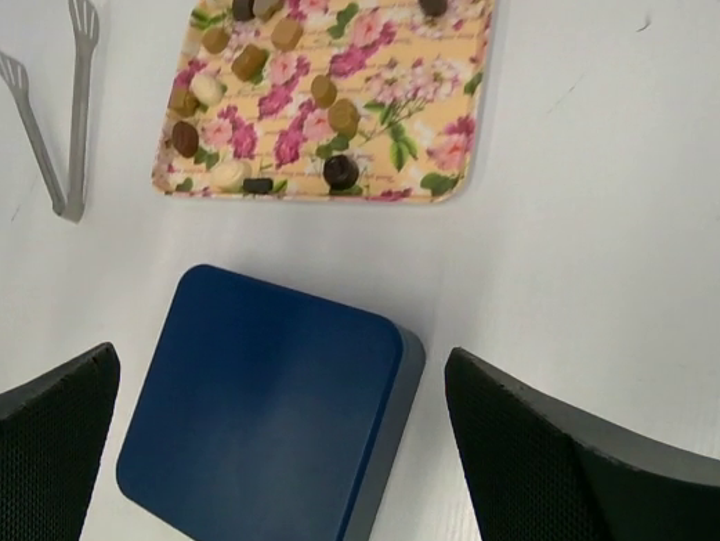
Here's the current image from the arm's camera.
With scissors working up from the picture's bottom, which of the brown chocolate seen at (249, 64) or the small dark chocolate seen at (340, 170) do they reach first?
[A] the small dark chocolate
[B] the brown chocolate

A

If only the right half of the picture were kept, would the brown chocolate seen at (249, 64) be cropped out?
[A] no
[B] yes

B

